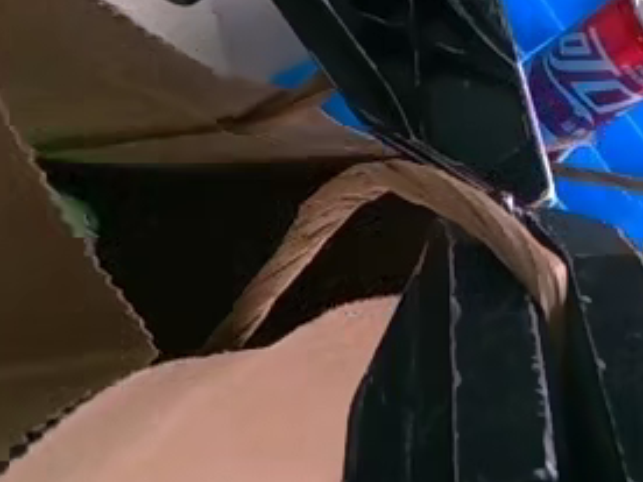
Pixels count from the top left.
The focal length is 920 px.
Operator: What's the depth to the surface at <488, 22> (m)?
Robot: The depth is 0.11 meters.
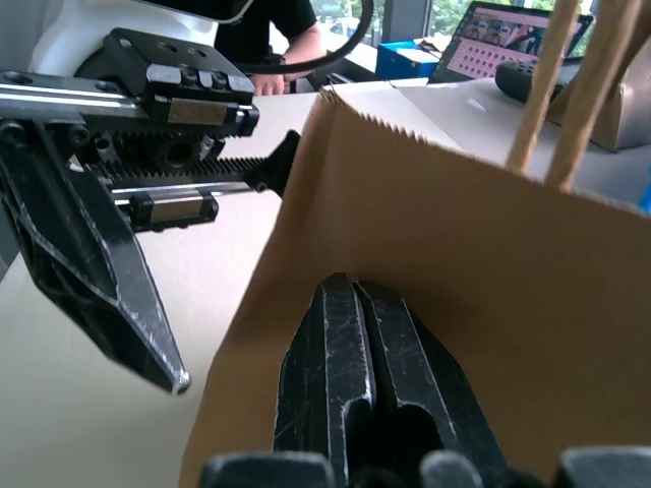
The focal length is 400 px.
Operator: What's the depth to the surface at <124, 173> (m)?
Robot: The depth is 0.12 meters.
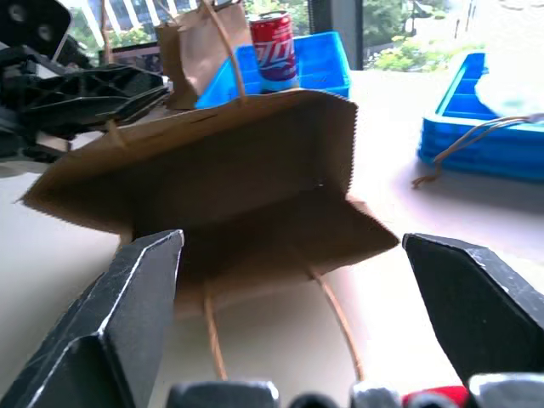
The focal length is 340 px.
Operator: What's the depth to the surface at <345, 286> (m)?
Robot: The depth is 0.23 meters.
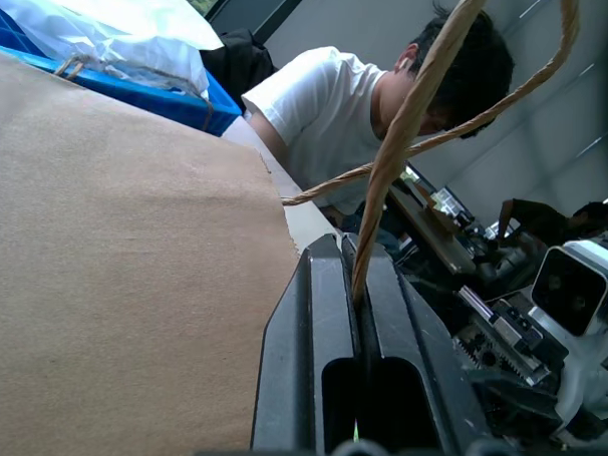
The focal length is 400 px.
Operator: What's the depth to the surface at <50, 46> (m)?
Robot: The depth is 0.31 meters.
